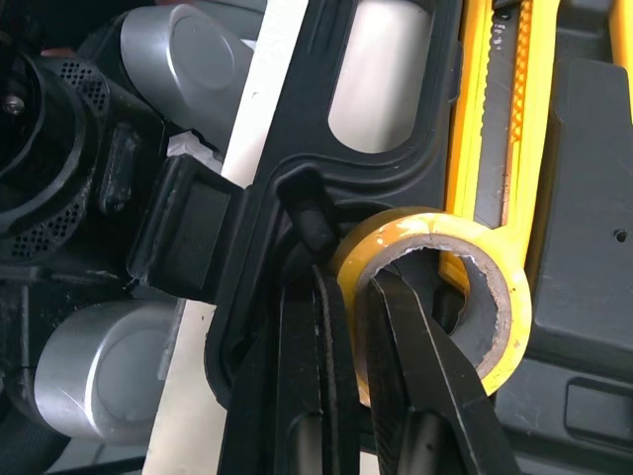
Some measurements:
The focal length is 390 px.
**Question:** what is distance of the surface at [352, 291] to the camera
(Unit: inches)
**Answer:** Approximately 4 inches

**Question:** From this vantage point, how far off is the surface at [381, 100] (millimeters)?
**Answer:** Approximately 138 millimeters

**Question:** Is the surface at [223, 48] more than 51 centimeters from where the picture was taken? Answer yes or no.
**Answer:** No

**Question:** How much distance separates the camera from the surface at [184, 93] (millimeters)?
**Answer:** Approximately 293 millimeters

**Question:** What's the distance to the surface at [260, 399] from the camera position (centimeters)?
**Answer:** Approximately 6 centimeters

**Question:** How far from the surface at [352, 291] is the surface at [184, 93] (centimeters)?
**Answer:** Approximately 26 centimeters

